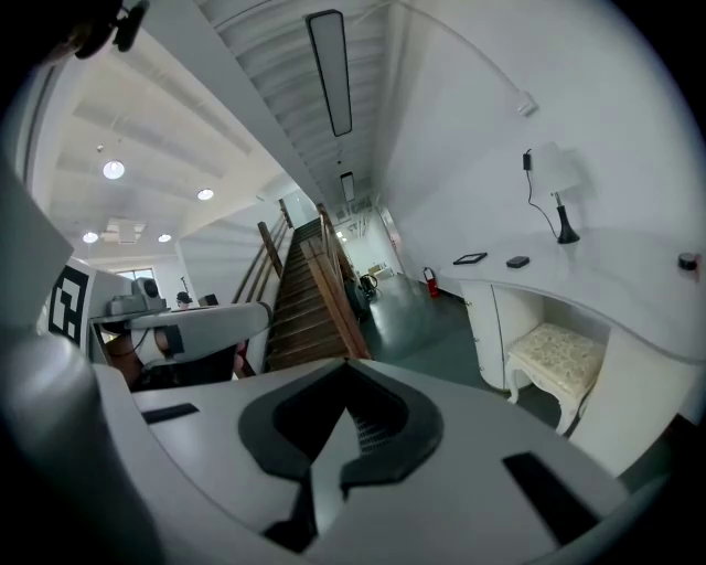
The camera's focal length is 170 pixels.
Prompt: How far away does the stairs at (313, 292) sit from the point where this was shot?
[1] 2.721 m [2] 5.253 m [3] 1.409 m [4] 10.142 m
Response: 1

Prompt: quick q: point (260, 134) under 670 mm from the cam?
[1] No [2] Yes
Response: 1

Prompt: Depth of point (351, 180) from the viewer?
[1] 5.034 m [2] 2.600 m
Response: 2

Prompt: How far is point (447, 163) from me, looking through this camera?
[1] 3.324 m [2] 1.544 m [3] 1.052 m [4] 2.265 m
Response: 3

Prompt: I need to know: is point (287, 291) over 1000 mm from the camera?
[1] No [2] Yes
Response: 2

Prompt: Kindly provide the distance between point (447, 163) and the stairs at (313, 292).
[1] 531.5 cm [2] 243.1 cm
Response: 2

